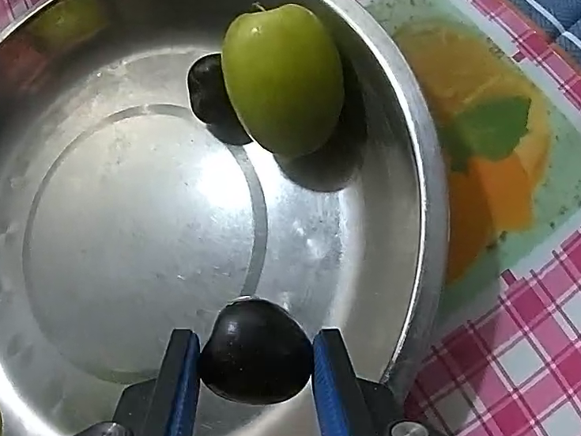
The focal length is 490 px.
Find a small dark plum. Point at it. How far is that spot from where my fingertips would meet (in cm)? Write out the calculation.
Where the fingertips would meet: at (254, 354), depth ≈ 12.9 cm
Small dark plum: at (209, 94), depth ≈ 17.1 cm
Ahead = object depth - fingertip depth = 17.1 - 12.9 = 4.2 cm
Right of the fingertips ≈ -1.6 cm
Down from the fingertips ≈ -8.2 cm
Total distance = √(ahead² + right² + down²) = √(4.2² + (-1.6)² + (-8.2)²) = 9.4 cm
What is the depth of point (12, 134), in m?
0.218
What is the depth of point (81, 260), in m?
0.193
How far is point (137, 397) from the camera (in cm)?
9.4
